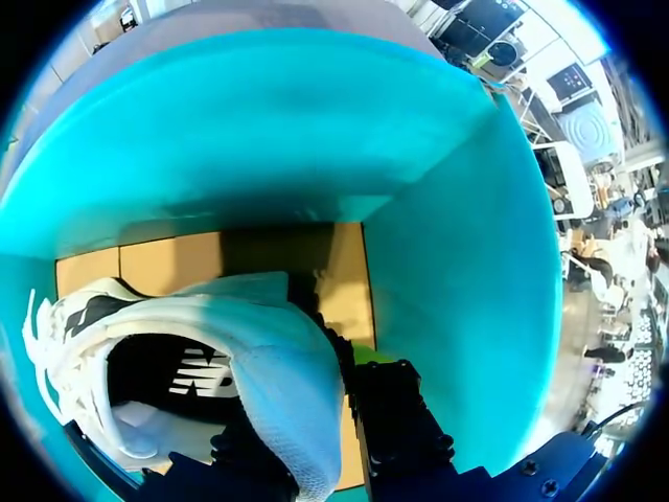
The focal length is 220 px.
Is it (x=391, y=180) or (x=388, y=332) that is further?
(x=388, y=332)

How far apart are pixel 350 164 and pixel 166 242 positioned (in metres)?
0.148

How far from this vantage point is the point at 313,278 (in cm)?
15.8

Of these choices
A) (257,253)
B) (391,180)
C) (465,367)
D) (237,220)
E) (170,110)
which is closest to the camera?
(170,110)

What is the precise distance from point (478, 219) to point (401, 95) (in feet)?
0.149

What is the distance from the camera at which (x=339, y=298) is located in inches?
6.35

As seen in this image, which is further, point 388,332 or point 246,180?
point 388,332

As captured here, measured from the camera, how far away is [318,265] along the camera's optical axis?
6.29 inches

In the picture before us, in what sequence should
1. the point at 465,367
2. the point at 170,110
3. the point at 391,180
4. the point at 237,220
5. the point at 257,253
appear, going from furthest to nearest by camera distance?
the point at 257,253 > the point at 237,220 > the point at 391,180 > the point at 465,367 > the point at 170,110

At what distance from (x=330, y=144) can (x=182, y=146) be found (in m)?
0.048

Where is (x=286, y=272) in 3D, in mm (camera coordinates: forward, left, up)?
(155, 33, -12)

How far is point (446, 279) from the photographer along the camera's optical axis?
8.1 centimetres

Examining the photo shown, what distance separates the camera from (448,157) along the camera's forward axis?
6.9 centimetres

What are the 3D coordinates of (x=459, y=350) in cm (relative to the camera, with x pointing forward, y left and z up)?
(7.3, -5.1, -3.8)

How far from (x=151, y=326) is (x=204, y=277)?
0.081 metres

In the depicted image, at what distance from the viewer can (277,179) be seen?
0.085m

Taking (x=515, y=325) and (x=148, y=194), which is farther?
(x=148, y=194)

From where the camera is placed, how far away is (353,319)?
6.39 inches

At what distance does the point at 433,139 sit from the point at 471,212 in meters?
0.028

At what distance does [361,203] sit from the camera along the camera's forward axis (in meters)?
0.126

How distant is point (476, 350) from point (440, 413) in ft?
0.156

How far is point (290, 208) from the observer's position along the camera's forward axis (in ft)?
0.399

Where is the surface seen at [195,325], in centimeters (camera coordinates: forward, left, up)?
(6.5, 4.9, -2.5)
